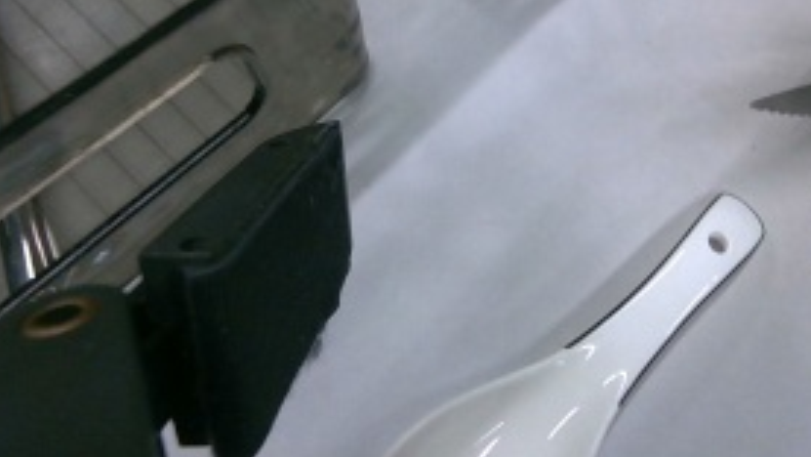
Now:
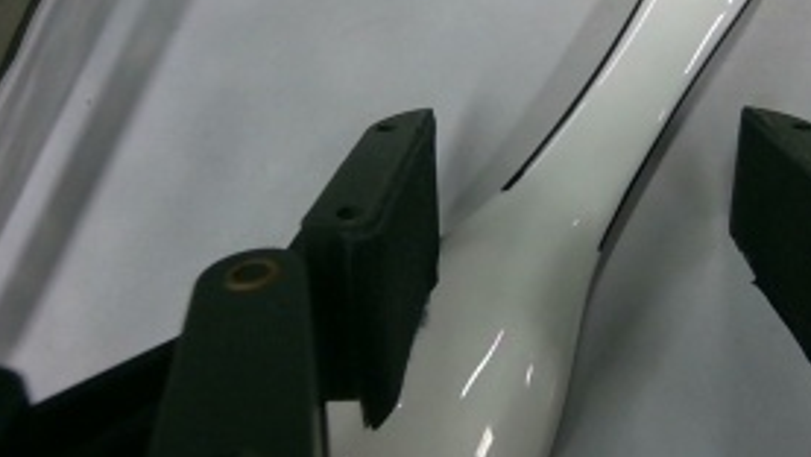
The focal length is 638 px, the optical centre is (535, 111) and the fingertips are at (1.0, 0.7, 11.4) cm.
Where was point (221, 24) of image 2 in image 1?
[398, 194]
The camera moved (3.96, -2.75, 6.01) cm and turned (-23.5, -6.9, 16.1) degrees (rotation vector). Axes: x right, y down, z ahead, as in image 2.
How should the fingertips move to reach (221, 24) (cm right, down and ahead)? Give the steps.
Same point in image 1: (398, 194)
Lens distortion: small
Corrected for the turn = (398, 194) rotated by (23.5, 6.9, -16.1) degrees = (466, -44)
Parallax in x = 466 − 221 = 245 px
Pixels from centre = 466 − 535 = -69 px
Depth = (focal length × move right − pixels from centre × move ahead) ÷ parallax = (638 × 3.96 − (-69) × 6.01) ÷ 245 = (2526.48 − (-414.69)) ÷ 245 = 2941.17 ÷ 245 = 12.0 cm
Right of the camera = (x − centre x) × depth ÷ focal length = (221 − 535) × 12.0 ÷ 638 = -5.9 cm
Down from the camera = (y − centre y) × depth ÷ focal length = (24 − 111) × 12.0 ÷ 638 = -1.6 cm
Offset = (right, down, depth) − fingertips = (-5.9, -1.6, 12.0) − (1.0, 0.7, 11.4) = (-6.9, -2.3, 0.6) cm
Is that point where the fingertips would close? no
